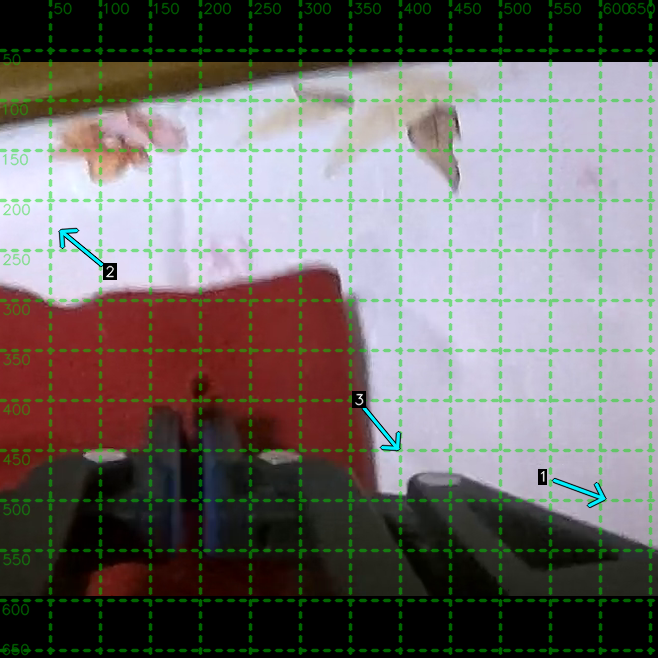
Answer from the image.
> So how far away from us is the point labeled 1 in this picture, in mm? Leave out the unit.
181
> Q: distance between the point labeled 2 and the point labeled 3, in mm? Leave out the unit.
169
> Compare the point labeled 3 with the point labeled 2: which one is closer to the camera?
point labeled 3
